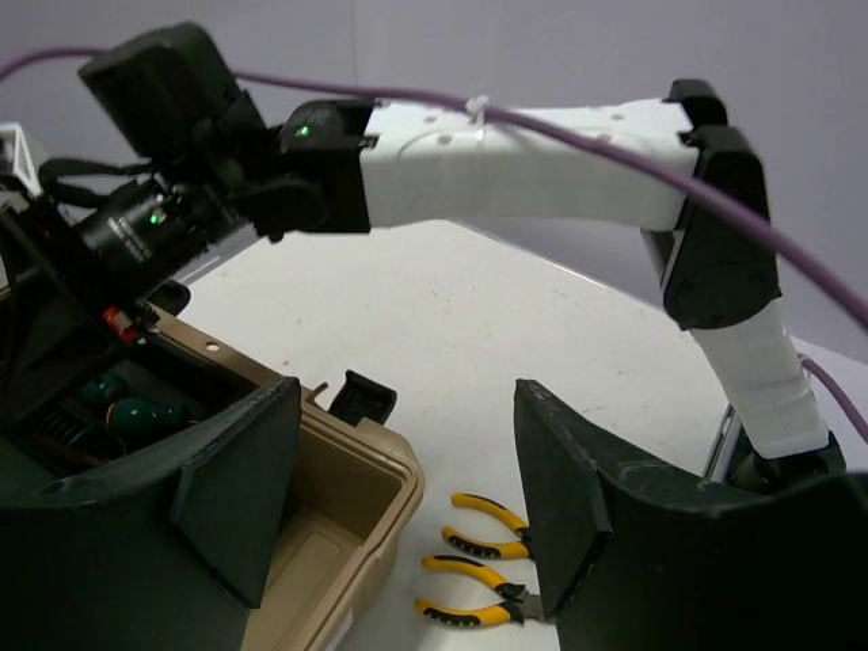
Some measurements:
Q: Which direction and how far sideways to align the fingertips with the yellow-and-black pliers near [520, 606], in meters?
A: right by 0.092 meters
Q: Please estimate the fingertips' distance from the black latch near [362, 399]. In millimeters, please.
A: roughly 336 millimeters
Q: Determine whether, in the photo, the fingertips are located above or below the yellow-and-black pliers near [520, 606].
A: above
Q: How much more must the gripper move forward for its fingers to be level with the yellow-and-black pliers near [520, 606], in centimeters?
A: roughly 2.8 centimeters
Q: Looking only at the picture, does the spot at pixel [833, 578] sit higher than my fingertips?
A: no
